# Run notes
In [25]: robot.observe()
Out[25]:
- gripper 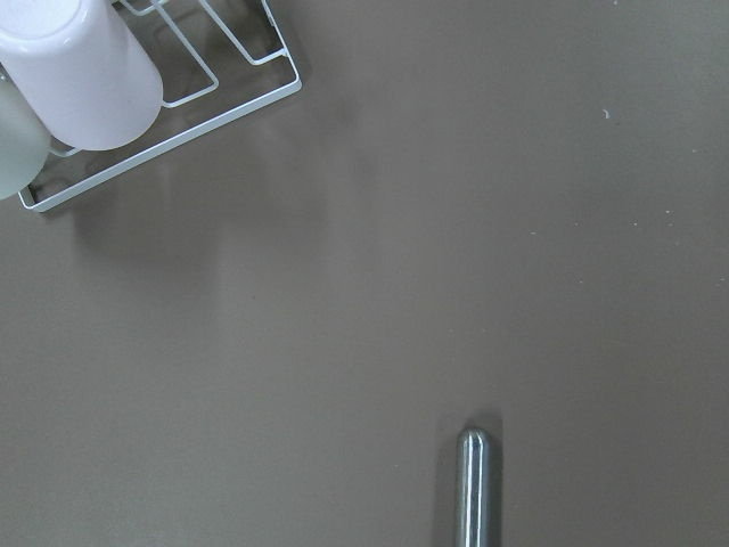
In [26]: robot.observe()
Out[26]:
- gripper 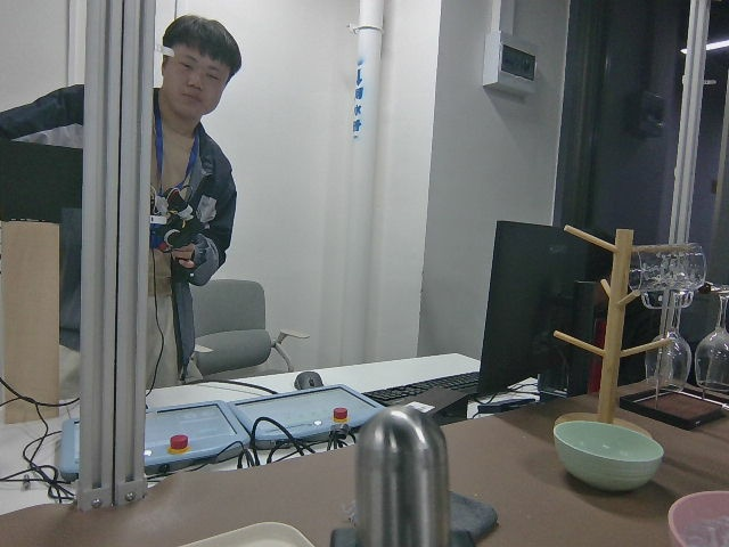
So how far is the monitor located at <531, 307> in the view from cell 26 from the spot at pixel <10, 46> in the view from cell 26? 2.243 m
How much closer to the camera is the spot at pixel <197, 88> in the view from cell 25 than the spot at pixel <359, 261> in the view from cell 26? 2.306 m
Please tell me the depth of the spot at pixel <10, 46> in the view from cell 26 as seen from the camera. 2.087 m
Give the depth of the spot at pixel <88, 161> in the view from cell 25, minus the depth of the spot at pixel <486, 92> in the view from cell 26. -2.160 m
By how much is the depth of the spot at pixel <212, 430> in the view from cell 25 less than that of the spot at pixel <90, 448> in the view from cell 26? 0.157 m
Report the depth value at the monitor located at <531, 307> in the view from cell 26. 1.065 m
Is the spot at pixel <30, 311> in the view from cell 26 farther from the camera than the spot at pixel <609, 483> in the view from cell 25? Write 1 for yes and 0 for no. 1
